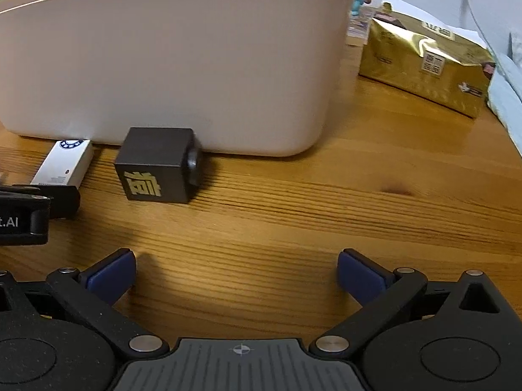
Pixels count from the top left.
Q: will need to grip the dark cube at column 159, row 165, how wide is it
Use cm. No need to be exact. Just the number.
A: 5
